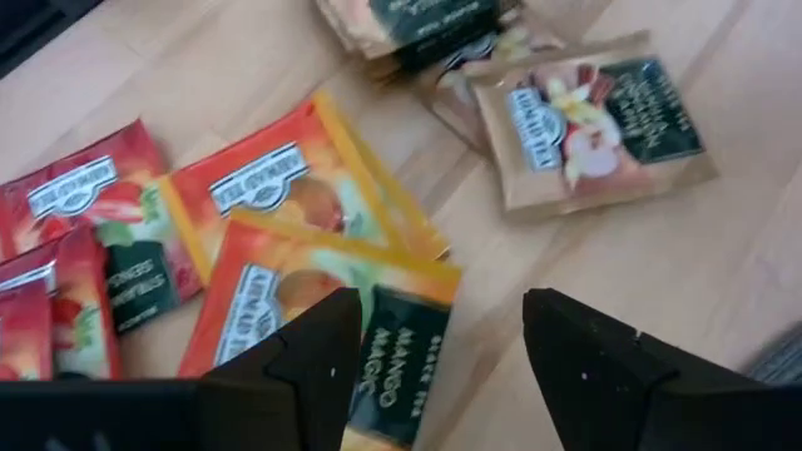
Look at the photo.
Prompt: As seen from the camera, a string stretched from the gripper to the red tea sachet at (93, 189) would run in which direction, right or left?
A. right
B. left
Response: B. left

Prompt: After the wrist spins the camera 360 degrees about its viewing axis, where does the red tea sachet at (93, 189) appear, right or left?
A. left
B. right
Response: A. left

Prompt: Which border of the frame, left or right, lies furthest from the red tea bag at (26, 348)?
A. right
B. left
Response: A. right

